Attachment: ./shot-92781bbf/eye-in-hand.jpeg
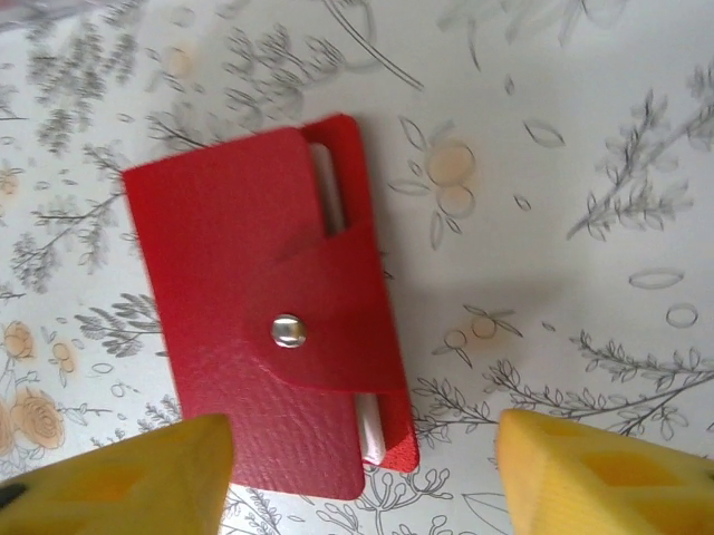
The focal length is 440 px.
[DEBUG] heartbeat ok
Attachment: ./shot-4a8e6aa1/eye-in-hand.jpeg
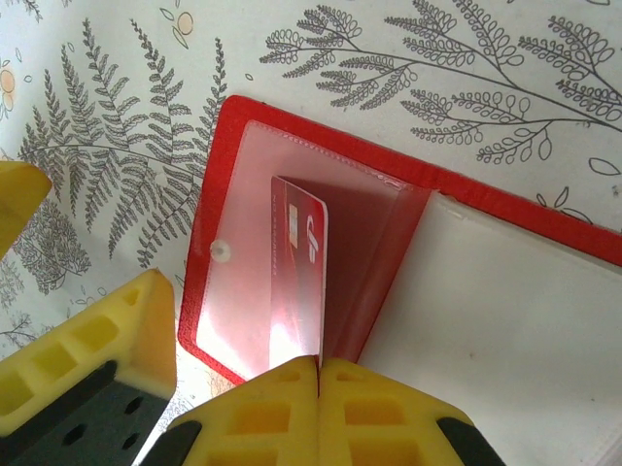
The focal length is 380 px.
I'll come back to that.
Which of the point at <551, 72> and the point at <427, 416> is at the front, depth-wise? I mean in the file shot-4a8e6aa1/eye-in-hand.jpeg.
point at <427, 416>
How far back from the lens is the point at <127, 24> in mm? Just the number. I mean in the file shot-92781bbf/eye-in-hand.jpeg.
142
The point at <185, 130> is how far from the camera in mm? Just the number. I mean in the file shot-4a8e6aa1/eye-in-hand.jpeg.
141
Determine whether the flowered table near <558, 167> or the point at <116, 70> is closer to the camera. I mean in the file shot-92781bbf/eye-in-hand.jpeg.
flowered table near <558, 167>
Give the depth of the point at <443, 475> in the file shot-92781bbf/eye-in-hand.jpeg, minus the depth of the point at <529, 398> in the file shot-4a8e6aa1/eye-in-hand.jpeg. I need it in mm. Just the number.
34
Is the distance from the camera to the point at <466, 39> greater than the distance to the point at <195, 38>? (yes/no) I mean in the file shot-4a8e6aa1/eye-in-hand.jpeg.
no
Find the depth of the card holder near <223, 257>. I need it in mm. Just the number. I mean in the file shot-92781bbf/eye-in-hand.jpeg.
127
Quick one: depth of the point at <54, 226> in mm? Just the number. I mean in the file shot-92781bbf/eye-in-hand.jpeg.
170
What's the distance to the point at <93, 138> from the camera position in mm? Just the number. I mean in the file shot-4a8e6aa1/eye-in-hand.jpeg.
168
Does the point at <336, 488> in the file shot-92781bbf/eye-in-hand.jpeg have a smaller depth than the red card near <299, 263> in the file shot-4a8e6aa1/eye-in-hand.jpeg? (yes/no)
no
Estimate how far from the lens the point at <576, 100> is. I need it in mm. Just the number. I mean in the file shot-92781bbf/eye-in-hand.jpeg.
105
